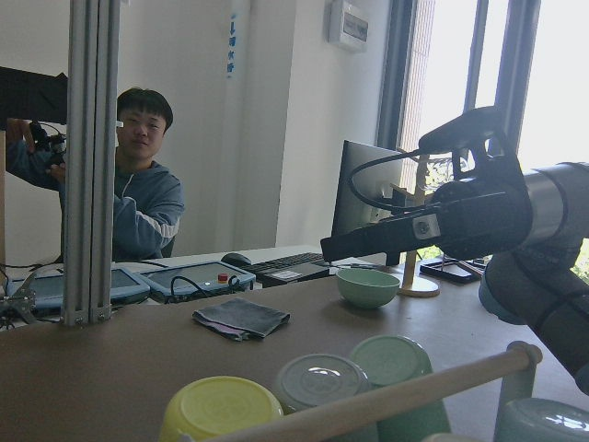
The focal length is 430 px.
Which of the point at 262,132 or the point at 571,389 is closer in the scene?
the point at 571,389

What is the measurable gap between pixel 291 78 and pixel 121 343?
2400 mm

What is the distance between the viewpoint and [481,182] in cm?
34.4

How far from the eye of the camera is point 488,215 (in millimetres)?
307

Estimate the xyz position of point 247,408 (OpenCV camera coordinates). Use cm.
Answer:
(-2.3, 9.1, 21.0)

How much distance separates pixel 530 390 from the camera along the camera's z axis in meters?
0.260

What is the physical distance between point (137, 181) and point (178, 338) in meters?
1.127

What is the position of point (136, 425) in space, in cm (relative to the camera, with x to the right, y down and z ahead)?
(-16.1, 20.6, 43.4)

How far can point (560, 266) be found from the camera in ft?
1.256

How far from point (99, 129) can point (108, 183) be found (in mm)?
81

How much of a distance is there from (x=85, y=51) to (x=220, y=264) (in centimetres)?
87.6

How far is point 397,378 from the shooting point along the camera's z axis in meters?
0.268

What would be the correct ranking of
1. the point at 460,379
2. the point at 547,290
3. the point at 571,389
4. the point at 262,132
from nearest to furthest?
1. the point at 460,379
2. the point at 547,290
3. the point at 571,389
4. the point at 262,132

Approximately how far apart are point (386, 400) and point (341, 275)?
721 mm

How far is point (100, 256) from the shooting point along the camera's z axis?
658mm

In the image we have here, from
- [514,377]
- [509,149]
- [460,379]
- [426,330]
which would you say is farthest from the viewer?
[426,330]

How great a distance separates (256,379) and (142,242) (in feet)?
3.311

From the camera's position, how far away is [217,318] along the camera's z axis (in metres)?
0.719

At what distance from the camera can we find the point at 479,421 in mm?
492

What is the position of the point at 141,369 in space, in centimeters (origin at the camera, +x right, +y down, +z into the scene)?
(-19.6, 18.6, 54.5)

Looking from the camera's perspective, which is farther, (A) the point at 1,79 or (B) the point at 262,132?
(B) the point at 262,132

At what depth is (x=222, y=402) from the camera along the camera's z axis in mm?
213

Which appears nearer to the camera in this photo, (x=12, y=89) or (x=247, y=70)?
(x=12, y=89)
